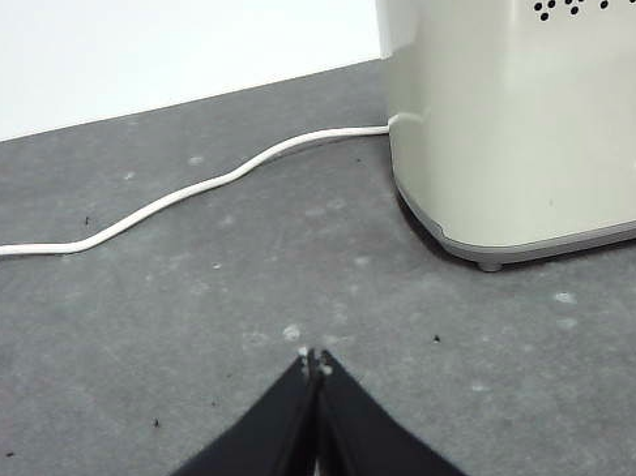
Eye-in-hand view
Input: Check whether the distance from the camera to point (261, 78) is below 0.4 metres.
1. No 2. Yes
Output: 1
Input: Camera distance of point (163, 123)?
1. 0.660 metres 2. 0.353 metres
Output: 1
